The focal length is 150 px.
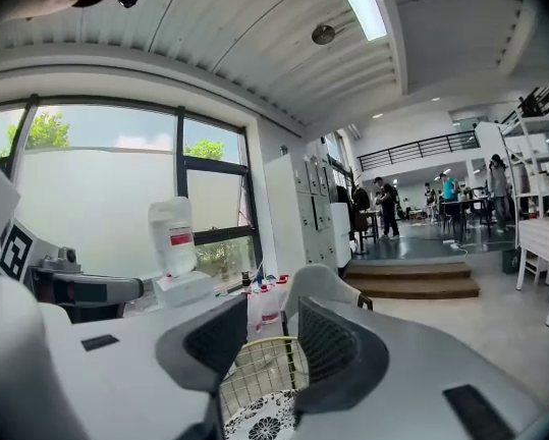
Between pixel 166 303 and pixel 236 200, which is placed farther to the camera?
pixel 236 200

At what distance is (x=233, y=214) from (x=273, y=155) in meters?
0.969

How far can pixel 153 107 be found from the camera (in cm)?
119.2

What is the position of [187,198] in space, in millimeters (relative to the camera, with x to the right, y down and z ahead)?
(-865, -221, 1425)

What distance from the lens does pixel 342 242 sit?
221.8cm

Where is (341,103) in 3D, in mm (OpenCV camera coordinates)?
(1073, -1881, 2026)

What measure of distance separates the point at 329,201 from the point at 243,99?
5.828 ft

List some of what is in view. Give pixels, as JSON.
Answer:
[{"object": "cushion", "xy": [259, 432]}]

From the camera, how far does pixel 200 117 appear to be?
159.3 cm

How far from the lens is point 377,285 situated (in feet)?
5.542

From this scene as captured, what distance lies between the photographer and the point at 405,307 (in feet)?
4.022

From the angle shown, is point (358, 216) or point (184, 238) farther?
point (358, 216)

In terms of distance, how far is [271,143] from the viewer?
6.716ft

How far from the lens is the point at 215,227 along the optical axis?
171.5 cm

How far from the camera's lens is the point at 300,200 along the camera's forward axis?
1.624 metres

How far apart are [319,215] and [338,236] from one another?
59.3 cm

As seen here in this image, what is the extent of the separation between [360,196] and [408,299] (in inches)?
73.56

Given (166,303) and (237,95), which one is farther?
(237,95)
